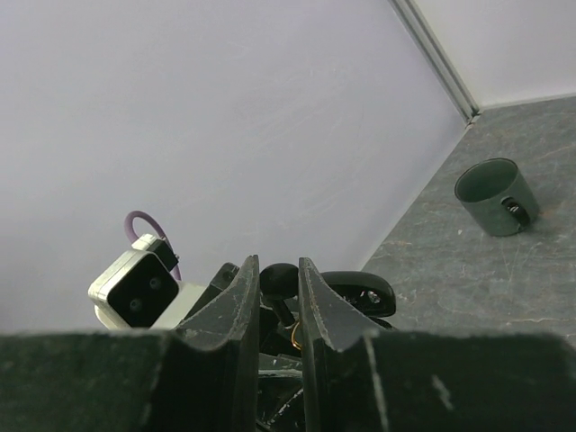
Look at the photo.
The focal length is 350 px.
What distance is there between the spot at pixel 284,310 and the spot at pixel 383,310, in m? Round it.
0.05 metres
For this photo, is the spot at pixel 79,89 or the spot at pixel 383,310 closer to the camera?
the spot at pixel 383,310
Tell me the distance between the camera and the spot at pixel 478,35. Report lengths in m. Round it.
0.70 metres
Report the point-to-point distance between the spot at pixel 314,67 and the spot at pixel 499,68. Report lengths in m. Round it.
0.38 metres
